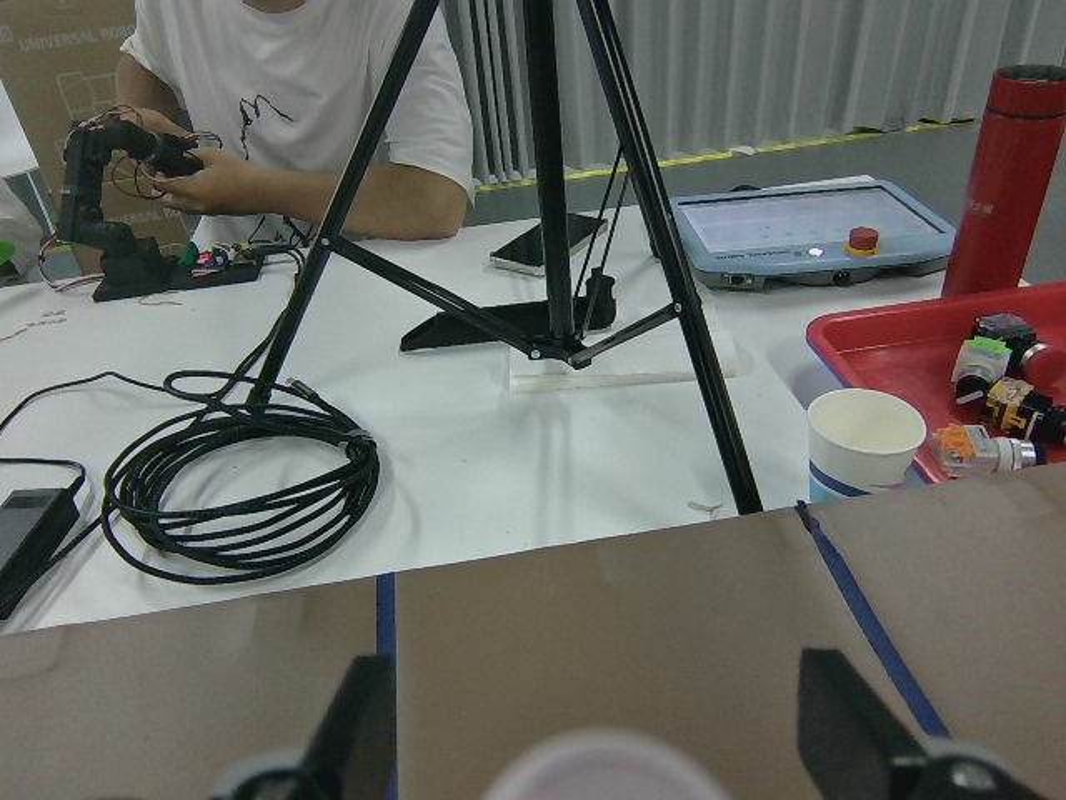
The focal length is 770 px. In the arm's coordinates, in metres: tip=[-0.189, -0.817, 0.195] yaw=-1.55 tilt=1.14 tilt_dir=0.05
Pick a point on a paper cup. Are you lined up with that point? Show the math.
Paper cup: pixel (861, 442)
Going straight down, the gripper lands: below the image
Gap right in the image ~ 0.183 m
Gap up in the image ~ 0.301 m
Image right, in the arm's axes = (cos(yaw), sin(yaw)) = (cos(-1.55), sin(-1.55)) = (0.021, -1.000)
Image up, in the arm's axes = (-sin(yaw), cos(yaw)) = (1.000, 0.021)
Move = gap right * image right + gap up * image up = 0.183 * (0.021, -1.000) + 0.301 * (1.000, 0.021) = (0.305, -0.177) m
Goal = tip + move = (-0.189, -0.817) + (0.305, -0.177) = (0.116, -0.994) m
Length of the move = sqrt(0.305**2 + (-0.177)**2) = 0.353 m
Lined up (within 0.02 m)? 0.353 >= 0.02, so no
